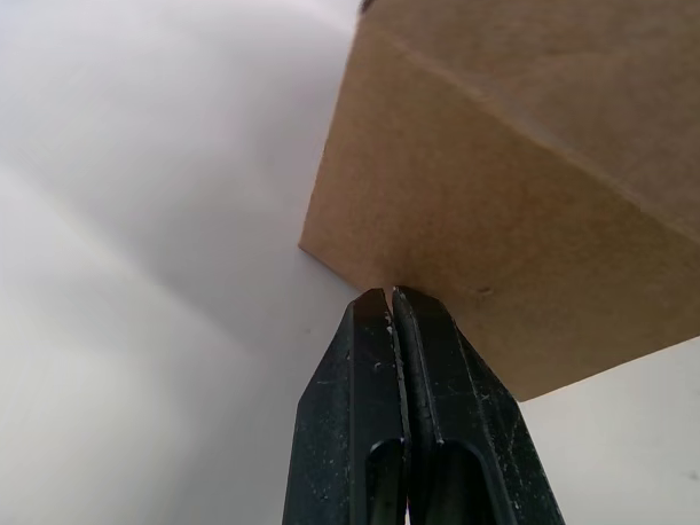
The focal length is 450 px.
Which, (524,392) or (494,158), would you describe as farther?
(524,392)

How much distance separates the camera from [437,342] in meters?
0.072

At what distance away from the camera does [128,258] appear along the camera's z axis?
4.24 inches

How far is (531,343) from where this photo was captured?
89mm

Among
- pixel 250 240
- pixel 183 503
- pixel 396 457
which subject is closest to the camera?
pixel 396 457

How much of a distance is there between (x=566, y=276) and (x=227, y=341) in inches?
2.79

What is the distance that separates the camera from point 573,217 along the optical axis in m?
0.062

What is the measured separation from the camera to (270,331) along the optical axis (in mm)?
105

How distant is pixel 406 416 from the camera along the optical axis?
61 millimetres

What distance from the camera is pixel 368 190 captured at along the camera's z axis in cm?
7.8

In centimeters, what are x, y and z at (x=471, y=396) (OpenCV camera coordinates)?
(1.7, 1.9, 6.3)

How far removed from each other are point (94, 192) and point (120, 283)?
0.091ft

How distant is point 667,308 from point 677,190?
18 mm

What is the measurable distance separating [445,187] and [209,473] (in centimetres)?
7.0

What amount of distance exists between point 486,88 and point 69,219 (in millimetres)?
101

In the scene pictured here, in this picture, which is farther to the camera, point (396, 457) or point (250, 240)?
point (250, 240)

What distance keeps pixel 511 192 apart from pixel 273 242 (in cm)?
6.9

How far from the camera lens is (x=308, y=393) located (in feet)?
0.217

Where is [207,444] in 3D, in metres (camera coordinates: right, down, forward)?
(-0.029, 0.037, 0.091)

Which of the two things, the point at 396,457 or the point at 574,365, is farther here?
the point at 574,365

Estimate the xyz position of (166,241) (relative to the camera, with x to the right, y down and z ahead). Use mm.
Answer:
(-45, -5, 112)

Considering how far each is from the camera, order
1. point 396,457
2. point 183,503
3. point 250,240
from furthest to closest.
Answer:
1. point 250,240
2. point 183,503
3. point 396,457

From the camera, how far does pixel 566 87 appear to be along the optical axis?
0.061 m
